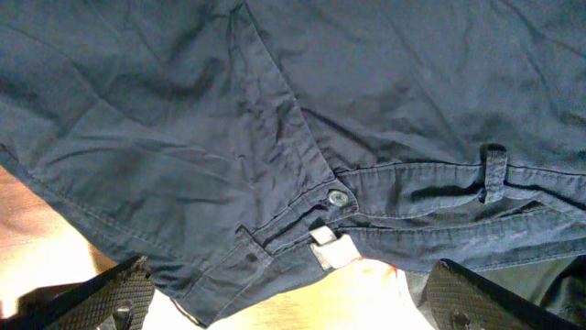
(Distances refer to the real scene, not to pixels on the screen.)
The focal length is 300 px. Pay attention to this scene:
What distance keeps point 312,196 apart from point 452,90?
0.450 feet

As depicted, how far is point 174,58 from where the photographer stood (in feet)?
0.799

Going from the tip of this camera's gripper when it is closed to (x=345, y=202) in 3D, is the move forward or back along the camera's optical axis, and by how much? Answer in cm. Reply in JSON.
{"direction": "forward", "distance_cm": 16.1}

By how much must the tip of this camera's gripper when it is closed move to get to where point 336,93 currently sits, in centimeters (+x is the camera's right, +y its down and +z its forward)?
(3.6, -9.0, 13.9)

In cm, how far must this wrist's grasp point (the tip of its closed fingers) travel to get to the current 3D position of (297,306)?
25.2

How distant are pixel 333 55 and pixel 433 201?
0.137 m

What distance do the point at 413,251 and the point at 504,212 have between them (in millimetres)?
77

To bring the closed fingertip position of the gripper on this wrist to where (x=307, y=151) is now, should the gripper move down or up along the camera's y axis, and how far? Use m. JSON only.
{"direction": "up", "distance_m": 0.045}

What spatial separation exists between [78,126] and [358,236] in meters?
0.276

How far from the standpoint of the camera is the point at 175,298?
0.316 meters

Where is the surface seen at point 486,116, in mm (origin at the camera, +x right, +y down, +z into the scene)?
(148, -36, 223)

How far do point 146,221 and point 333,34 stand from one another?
24.2 centimetres

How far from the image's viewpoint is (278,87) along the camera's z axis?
23.6cm

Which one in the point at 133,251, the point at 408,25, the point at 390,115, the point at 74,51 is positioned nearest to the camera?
the point at 408,25

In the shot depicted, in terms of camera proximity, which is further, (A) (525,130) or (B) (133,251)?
(B) (133,251)

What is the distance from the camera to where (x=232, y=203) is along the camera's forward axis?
278 millimetres

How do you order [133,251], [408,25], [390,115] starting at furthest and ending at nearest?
[133,251] > [390,115] > [408,25]

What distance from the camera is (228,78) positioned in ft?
0.792

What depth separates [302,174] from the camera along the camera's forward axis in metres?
0.256

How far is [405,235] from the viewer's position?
0.252m

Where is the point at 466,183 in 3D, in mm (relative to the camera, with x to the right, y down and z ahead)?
(137, 15, 230)

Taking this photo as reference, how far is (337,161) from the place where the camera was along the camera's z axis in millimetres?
249

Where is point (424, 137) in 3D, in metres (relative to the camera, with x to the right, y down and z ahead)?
(0.104, -0.020, 0.231)

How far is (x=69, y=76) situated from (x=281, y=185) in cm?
21.3

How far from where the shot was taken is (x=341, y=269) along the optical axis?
0.293 m

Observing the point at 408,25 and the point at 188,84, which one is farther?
the point at 188,84
